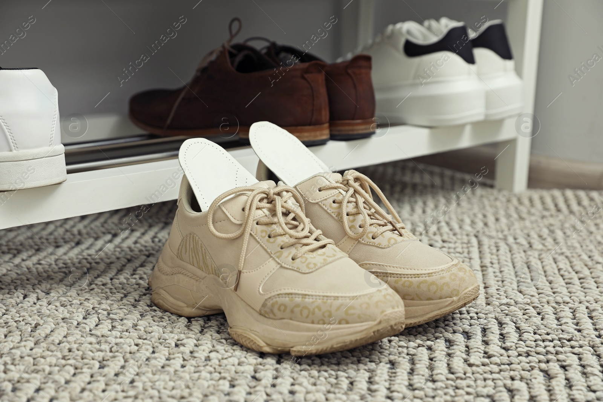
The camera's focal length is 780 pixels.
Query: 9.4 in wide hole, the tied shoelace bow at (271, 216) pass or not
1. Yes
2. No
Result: 1.
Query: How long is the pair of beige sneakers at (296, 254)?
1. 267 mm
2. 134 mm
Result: 1.
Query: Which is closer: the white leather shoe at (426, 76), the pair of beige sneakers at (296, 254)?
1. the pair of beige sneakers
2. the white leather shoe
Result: 1.
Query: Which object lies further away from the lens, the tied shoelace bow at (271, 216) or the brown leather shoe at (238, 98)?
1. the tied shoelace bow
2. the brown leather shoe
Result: 2.
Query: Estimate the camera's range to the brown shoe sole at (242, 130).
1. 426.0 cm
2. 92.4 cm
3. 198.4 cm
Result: 2.
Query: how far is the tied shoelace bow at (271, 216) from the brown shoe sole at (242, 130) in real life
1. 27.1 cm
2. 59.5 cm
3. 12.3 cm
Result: 1.
